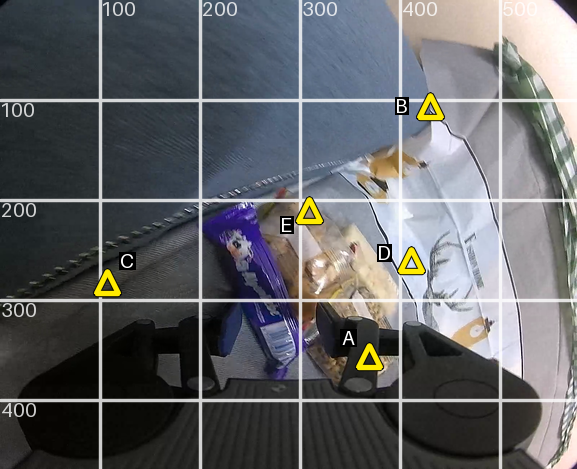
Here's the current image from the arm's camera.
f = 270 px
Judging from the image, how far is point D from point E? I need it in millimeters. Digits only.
288
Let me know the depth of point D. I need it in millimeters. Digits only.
412
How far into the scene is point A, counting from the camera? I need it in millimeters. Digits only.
72
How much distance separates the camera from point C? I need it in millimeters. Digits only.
119
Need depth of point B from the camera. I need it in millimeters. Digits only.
305
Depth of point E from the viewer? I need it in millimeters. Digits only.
210
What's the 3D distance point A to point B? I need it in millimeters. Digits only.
376
